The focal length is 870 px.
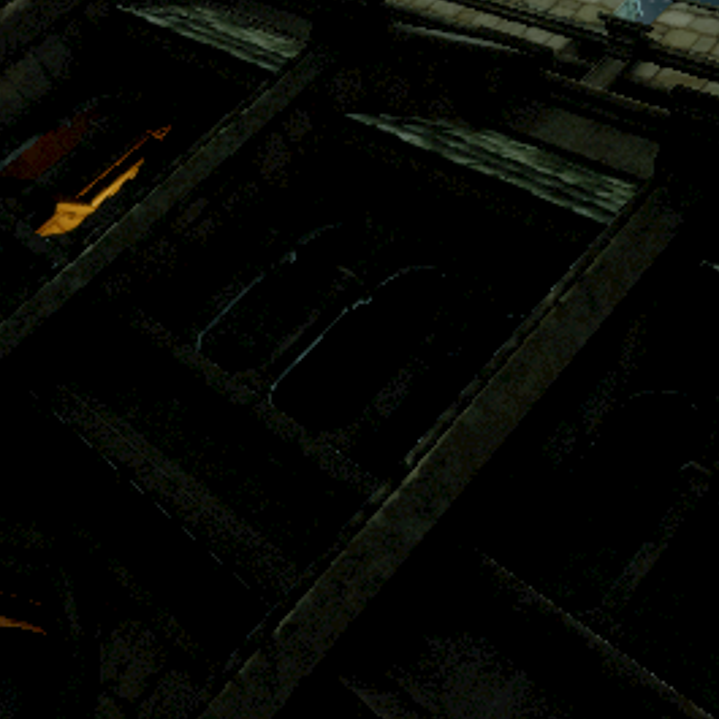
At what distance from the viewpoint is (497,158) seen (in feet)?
23.7

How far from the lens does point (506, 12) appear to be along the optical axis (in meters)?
14.8

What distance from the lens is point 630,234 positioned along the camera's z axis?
532 cm

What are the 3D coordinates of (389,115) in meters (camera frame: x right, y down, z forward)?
(0.32, -2.19, 7.94)

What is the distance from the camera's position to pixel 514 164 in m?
7.15

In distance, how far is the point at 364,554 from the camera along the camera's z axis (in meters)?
4.70

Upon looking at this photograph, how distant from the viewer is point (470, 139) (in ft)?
25.3

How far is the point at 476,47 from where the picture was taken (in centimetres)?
819

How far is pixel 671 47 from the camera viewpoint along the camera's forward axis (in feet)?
42.8

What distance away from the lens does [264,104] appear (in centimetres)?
741

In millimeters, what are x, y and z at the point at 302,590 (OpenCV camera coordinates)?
(-274, 1233, 4690)

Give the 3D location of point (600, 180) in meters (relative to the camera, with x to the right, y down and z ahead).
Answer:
(2.11, -1.54, 7.31)
